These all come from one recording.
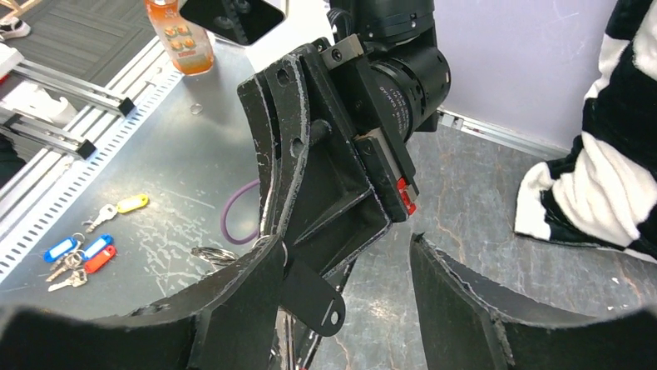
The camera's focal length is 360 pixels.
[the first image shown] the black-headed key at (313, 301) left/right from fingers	left: 1.6 cm
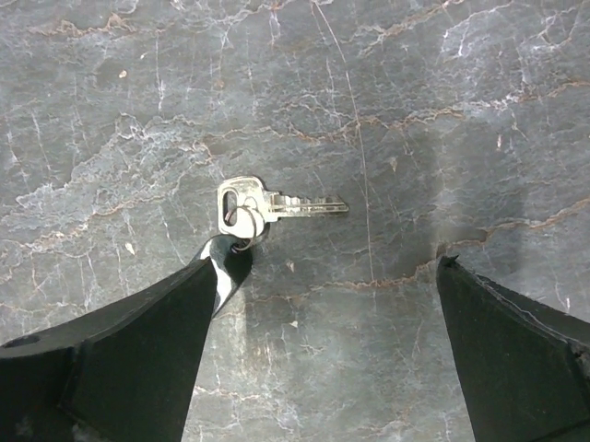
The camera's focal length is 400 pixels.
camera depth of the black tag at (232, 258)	16.1 cm
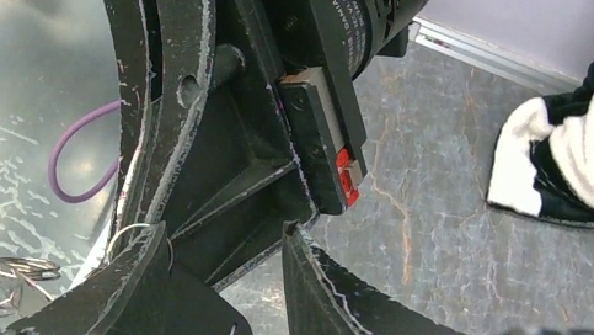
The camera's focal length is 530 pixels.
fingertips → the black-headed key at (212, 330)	3.6 cm
